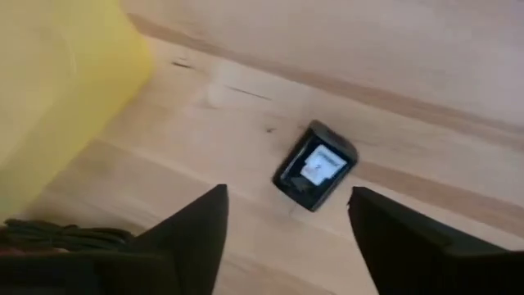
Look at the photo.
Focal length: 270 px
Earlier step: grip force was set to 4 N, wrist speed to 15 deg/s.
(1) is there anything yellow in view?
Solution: Yes, at the upper left.
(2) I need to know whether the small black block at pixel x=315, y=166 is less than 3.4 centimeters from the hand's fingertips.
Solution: Nope
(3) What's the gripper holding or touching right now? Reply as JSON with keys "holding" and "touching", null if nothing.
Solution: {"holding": null, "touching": null}
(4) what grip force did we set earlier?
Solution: The grip force was set to 4 N.
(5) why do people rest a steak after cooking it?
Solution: Resting helps the meat hold on to more of its juices when it's cut.
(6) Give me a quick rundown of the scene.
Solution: A light wooden surface with darker grain streaks fills most of the view, with a small black block-like object that has a pale patch on it lying near the middle. Part of something yellow shows at the upper left, and some dark cord-like strands are at the lower left. Two dark gripper fingers reach in from the bottom, open.
